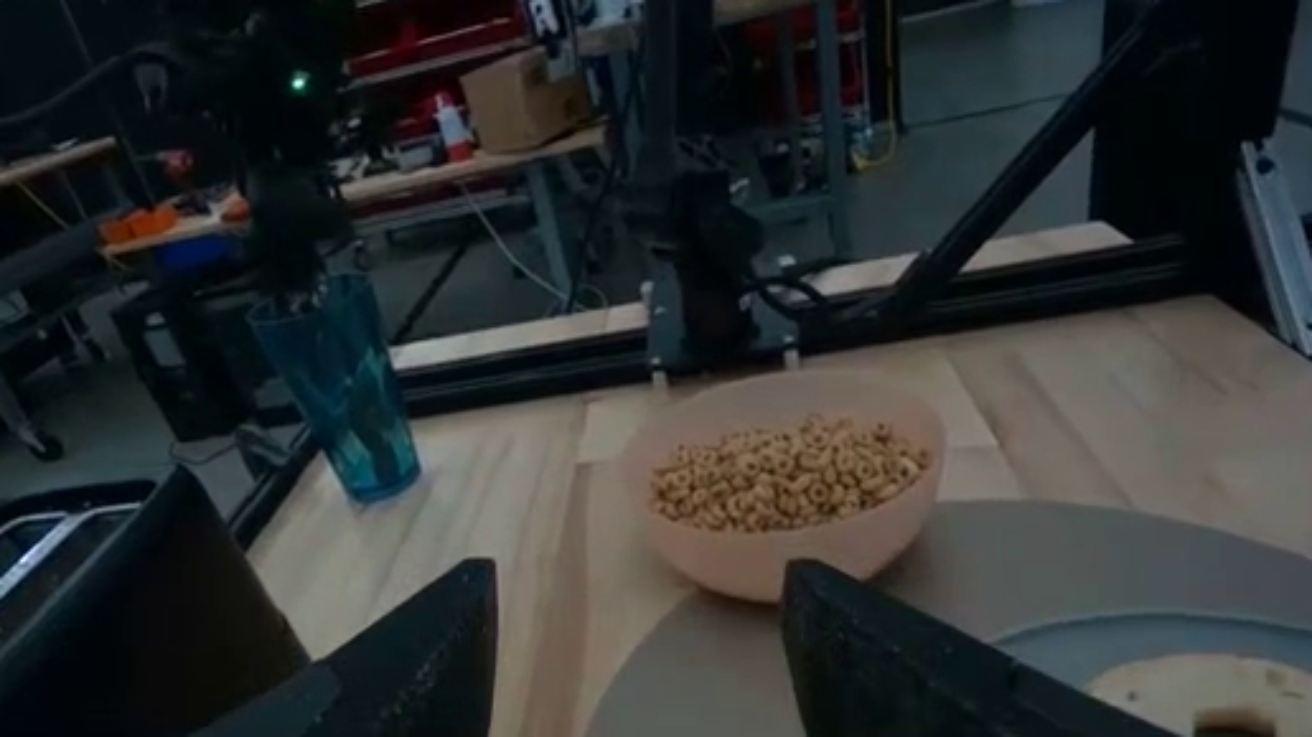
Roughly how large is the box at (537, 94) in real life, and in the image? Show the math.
Physical size ~ 39.9 cm
Opposite edges: (470, 120), (582, 78)
Apparent size = sqrt((582 - 470)**2 + (120 - 78)**2) = 120 px
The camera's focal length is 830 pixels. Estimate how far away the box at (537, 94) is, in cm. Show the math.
Depth = focal length * physical size / apparent size = 830 * 39.9 / 120 = 276.0 cm
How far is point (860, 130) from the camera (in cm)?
368.0
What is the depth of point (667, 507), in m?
0.465
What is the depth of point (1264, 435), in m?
0.462
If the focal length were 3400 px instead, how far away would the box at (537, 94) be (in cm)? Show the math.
Depth = focal length * physical size / apparent size = 3400 * 39.9 / 120 = 1130.5 cm
